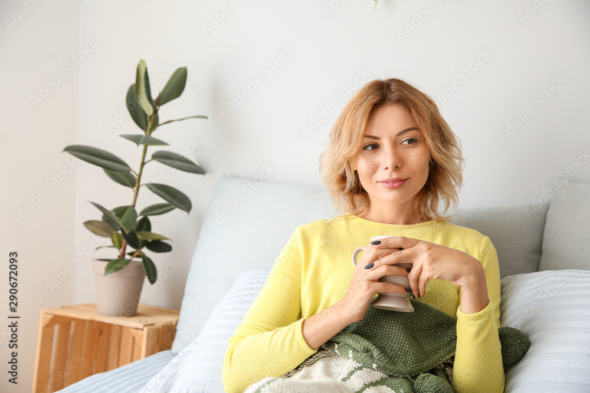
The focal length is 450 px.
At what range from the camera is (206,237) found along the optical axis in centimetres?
171

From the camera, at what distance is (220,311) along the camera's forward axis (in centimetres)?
126

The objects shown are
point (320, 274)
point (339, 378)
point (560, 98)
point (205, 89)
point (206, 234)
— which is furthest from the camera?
point (205, 89)

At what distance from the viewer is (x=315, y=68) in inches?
71.2

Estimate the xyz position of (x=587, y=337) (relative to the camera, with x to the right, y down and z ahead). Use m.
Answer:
(0.54, 0.26, 0.83)

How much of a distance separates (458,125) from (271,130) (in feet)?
2.42

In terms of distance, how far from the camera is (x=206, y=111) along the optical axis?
205 cm

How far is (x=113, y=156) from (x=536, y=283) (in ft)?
4.96

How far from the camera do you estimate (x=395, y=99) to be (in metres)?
1.15

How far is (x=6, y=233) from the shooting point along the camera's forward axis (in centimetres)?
199

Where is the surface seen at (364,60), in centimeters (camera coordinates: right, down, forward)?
(26, -51, 171)

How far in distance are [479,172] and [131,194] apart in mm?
1585

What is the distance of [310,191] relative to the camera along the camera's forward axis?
5.40 feet

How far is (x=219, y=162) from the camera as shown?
200 centimetres

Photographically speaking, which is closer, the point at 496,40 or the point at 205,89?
the point at 496,40

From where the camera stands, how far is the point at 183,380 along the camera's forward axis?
114cm

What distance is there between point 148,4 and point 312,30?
893mm

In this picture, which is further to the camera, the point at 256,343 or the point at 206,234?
the point at 206,234

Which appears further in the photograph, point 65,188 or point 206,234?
point 65,188

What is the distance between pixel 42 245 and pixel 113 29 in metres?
1.11

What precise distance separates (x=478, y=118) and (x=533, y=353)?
872 mm

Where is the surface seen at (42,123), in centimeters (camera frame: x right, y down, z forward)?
(-120, -35, 215)

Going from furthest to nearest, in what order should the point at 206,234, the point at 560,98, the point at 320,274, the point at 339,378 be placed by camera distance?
1. the point at 206,234
2. the point at 560,98
3. the point at 320,274
4. the point at 339,378
